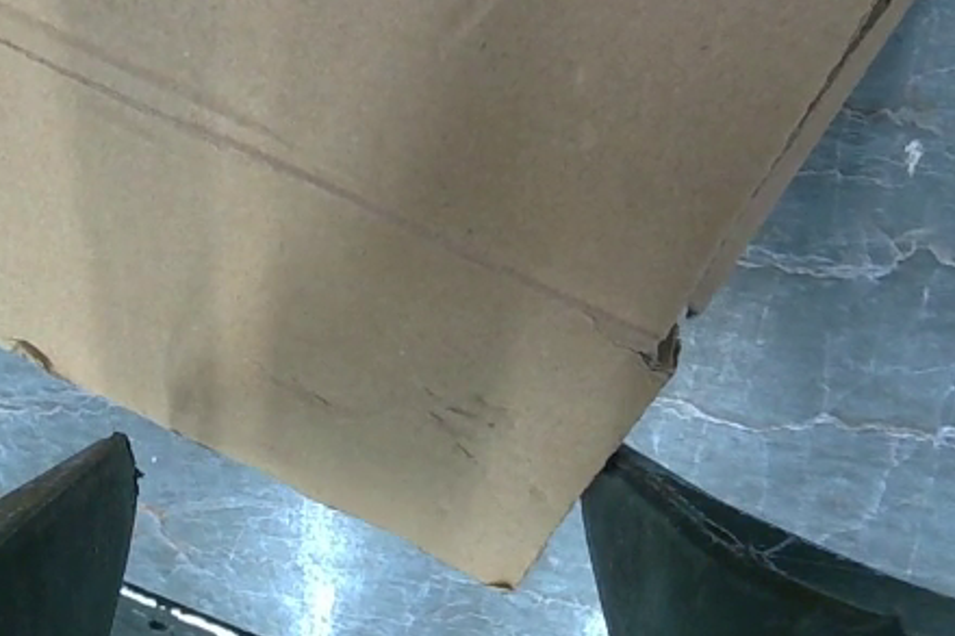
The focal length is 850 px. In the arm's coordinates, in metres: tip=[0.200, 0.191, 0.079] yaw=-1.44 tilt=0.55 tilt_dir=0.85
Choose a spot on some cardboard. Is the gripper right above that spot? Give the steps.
Cardboard: pixel (357, 157)
Going straight down, the gripper lands at: (353, 460)
Gap right in the picture ≈ 0.003 m
Gap up in the picture ≈ 0.055 m
Picture right, in the arm's axes = (cos(yaw), sin(yaw)) = (cos(-1.44), sin(-1.44)) = (0.130, -0.991)
Picture up, in the arm's axes = (-sin(yaw), cos(yaw)) = (0.991, 0.130)
Move = gap right × picture right + gap up × picture up = 0.003 × (0.130, -0.991) + 0.055 × (0.991, 0.130) = (0.055, 0.004) m
Goal = tip + move = (0.200, 0.191) + (0.055, 0.004) = (0.255, 0.195) m
Length of the move = √(0.055² + 0.004²) = 0.055 m
Lined up (within 0.02 m)? 0.055 ≥ 0.02, so no
